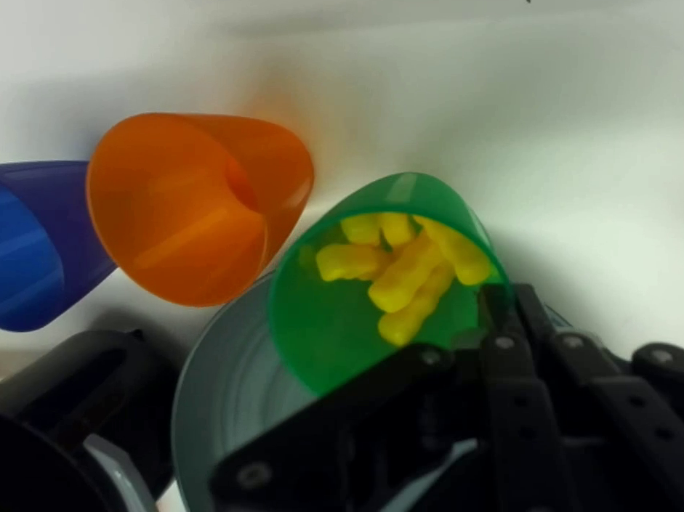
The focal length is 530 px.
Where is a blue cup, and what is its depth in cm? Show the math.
Position in the image: (4, 242)
Endpoints: (20, 162), (31, 331)
Size in the image = sqrt((31 - 20)**2 + (331 - 162)**2) = 169 px
Actual size ~ 8.1 cm
Distance = focal length * actual size / size in the image = 530 * 8.1 / 169 = 25.4 cm
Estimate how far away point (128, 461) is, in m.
0.27
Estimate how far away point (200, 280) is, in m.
0.23
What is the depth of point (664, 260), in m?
0.26
